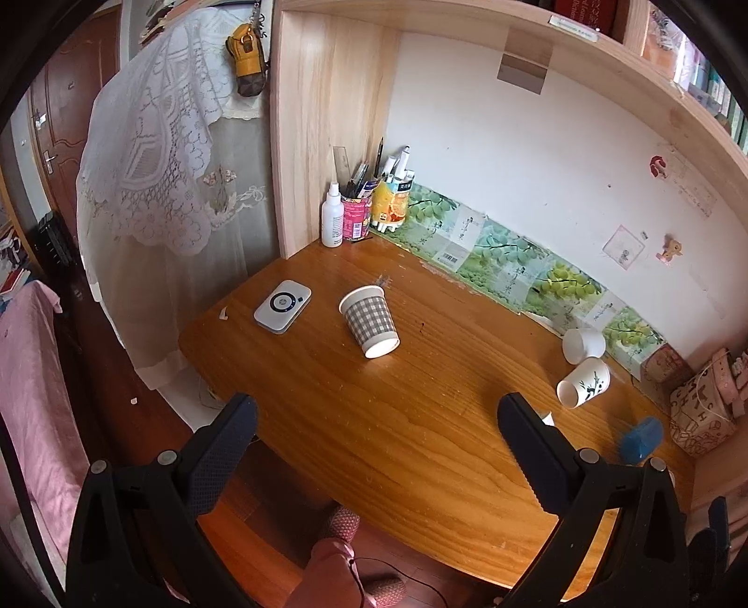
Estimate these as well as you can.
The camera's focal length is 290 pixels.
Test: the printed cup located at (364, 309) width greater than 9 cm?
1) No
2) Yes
1) No
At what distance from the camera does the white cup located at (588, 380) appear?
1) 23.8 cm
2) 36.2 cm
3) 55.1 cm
2) 36.2 cm
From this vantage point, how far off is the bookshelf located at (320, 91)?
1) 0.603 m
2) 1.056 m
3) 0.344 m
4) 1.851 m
3) 0.344 m
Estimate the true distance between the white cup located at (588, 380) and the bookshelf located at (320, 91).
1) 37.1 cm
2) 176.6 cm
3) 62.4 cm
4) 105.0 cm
3) 62.4 cm
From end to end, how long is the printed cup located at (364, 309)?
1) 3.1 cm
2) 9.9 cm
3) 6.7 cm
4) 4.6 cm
2) 9.9 cm
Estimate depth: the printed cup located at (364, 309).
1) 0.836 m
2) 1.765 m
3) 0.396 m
3) 0.396 m
